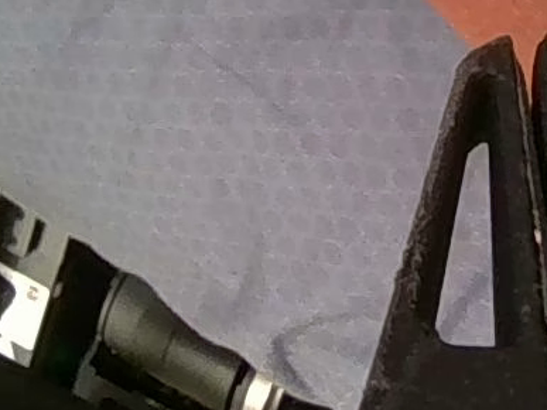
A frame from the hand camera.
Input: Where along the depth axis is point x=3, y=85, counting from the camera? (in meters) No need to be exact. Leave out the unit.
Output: 0.30
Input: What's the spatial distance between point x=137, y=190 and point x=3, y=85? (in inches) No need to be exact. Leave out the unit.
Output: 2
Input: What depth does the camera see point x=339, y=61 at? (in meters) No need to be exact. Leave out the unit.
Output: 0.24
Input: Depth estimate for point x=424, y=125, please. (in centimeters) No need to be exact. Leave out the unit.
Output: 23
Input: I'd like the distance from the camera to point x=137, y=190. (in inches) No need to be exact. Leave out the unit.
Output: 11
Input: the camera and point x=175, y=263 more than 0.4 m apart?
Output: No
